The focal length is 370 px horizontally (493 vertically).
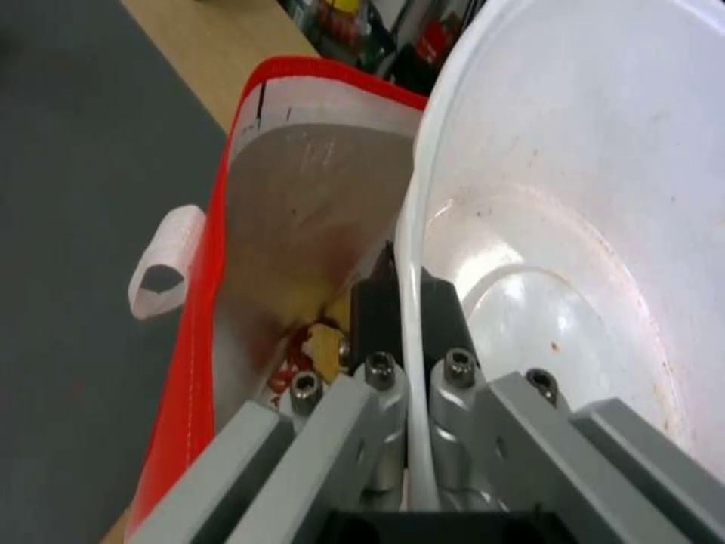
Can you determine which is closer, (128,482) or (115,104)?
(128,482)

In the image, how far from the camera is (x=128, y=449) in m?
0.318

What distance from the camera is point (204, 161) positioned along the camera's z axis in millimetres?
454

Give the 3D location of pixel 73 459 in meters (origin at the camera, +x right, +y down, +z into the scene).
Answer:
(-0.239, 0.116, 0.299)

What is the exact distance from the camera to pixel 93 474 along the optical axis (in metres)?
0.301

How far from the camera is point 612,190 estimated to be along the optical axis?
0.200 metres

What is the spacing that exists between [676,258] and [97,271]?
45.3 cm

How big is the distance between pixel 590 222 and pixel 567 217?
0.014 metres

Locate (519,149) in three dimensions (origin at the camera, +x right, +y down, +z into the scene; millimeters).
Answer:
(84, -49, 196)

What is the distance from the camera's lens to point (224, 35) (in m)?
0.560

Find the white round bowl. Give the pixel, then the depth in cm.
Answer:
(574, 227), 20.9 cm

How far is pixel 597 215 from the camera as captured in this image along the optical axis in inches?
8.15

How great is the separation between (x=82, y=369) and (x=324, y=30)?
2.651 ft

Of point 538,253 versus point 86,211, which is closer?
point 538,253

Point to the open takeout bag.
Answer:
(205, 319)

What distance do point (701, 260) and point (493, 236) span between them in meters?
0.103

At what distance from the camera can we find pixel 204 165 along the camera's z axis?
452 mm

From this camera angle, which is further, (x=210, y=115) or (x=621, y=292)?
(x=210, y=115)

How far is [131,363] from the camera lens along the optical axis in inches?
13.54
